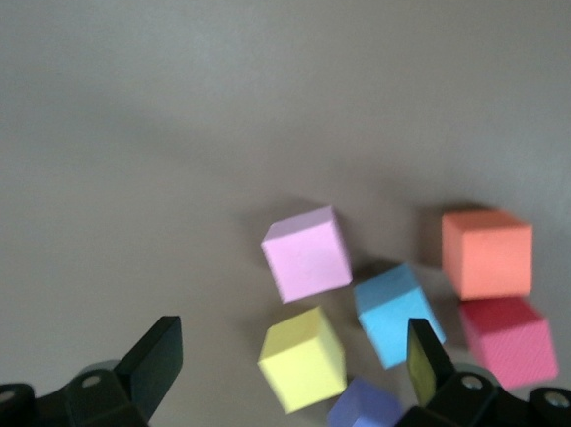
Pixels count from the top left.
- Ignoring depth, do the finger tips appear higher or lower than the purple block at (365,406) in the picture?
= higher
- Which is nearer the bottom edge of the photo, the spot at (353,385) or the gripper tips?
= the spot at (353,385)
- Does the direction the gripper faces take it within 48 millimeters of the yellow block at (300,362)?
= no
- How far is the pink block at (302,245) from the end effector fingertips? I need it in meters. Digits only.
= 0.169
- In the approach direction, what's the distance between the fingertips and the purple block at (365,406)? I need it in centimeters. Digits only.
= 20.9
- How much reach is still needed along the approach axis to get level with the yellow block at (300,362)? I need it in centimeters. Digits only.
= 18.3
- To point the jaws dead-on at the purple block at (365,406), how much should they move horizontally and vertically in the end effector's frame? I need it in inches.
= right 2.3, down 6.8
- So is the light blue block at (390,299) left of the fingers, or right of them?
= right
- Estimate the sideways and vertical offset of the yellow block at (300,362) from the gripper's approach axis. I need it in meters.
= left 0.006, down 0.111
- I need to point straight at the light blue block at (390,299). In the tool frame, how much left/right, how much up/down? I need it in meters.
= right 0.075, down 0.049
